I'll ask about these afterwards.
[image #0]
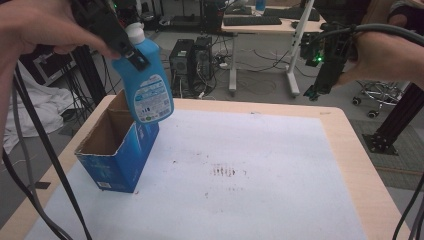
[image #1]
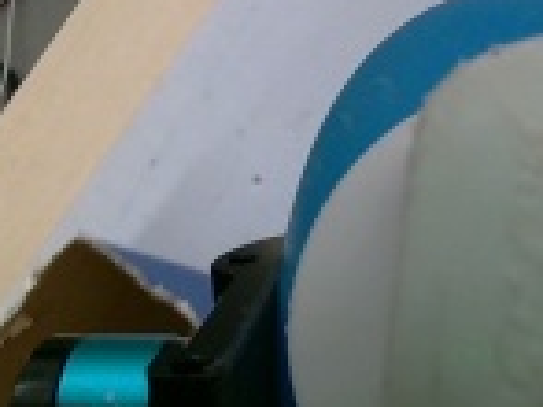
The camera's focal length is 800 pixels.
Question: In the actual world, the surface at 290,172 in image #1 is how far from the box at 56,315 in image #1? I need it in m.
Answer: ~0.177 m.

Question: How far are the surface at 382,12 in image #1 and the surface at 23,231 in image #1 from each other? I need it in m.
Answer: ~0.274 m.

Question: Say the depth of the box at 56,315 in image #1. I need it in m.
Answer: ~0.374 m.

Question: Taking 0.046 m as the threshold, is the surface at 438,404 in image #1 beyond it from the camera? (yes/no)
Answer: Yes.

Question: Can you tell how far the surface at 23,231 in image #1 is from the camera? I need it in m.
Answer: ~0.572 m.

